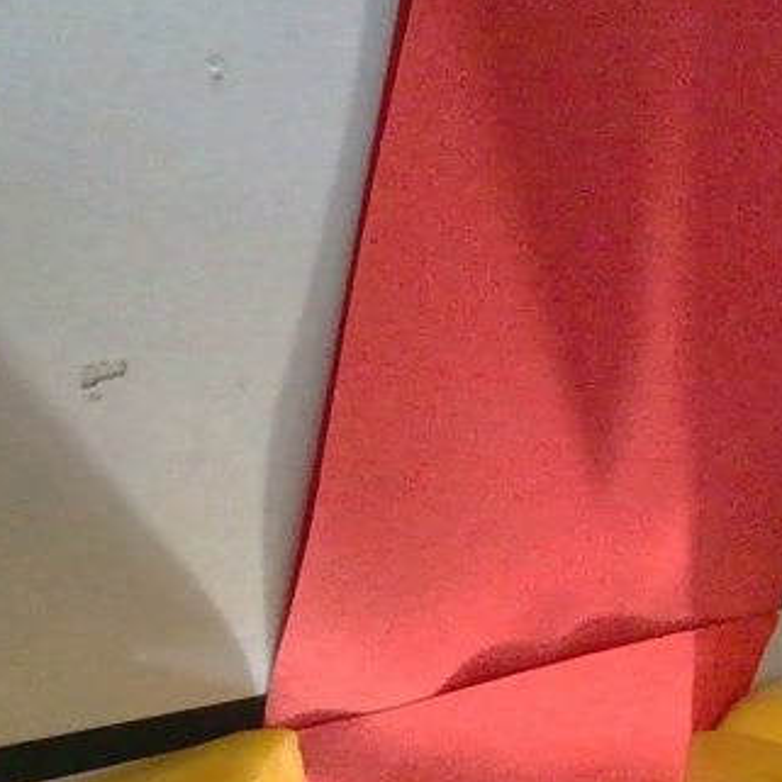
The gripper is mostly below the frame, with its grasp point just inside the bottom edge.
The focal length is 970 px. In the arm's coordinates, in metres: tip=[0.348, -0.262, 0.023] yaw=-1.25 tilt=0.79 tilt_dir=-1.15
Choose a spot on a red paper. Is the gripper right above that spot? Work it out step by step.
Red paper: at (685, 59)
Spot straight below the gripper: (399, 713)
Offset right in the image ≈ 0.042 m
Offset up in the image ≈ 0.064 m
Image right, in the arm's axes = (cos(yaw), sin(yaw)) = (cos(-1.25), sin(-1.25)) = (0.315, -0.949)
Image up, in the arm's axes = (-sin(yaw), cos(yaw)) = (0.949, 0.315)
Move = offset right × image right + offset up × image up = 0.042 × (0.315, -0.949) + 0.064 × (0.949, 0.315) = (0.074, -0.020) m
Goal = tip + move = (0.348, -0.262) + (0.074, -0.020) = (0.422, -0.282) m
Distance to move = √(0.074² + (-0.020)²) = 0.077 m
Lined up (within 0.02 m)? 0.077 ≥ 0.02, so no
